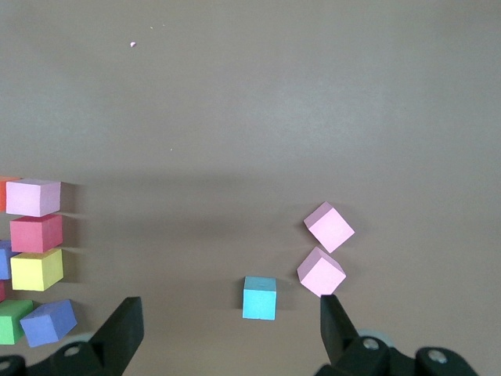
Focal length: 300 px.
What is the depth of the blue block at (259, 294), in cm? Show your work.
Physical size: about 7.6 cm
Edge pixels: (258, 319), (260, 278)
Size in the image = sqrt((260 - 258)^2 + (319 - 278)^2) = 41 px
Distance = focal length * physical size / size in the image = 300 * 7.6 / 41 = 55.6 cm
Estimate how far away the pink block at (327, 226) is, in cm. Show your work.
Physical size: about 7.8 cm
Edge pixels: (314, 210), (342, 243)
Size in the image = sqrt((342 - 314)^2 + (243 - 210)^2) = 43 px
Distance = focal length * physical size / size in the image = 300 * 7.8 / 43 = 54.4 cm
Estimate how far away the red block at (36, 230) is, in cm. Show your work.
Physical size: about 6.5 cm
Edge pixels: (36, 217), (36, 252)
Size in the image = 252 - 217 = 35 px
Distance = focal length * physical size / size in the image = 300 * 6.5 / 35 = 55.7 cm
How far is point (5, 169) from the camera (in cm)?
59.8
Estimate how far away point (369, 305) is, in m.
0.619
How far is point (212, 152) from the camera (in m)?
0.582
